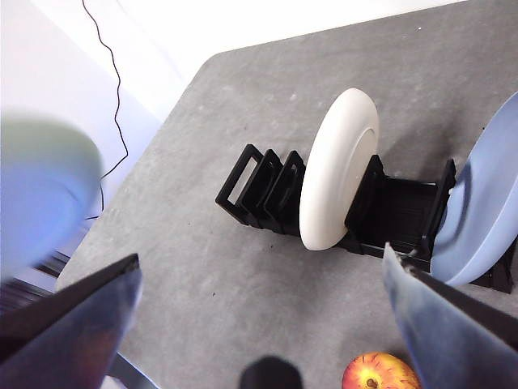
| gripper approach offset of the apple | 155 millimeters. |
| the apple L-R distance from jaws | 106 millimeters to the right. |
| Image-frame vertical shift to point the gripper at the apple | Down. |
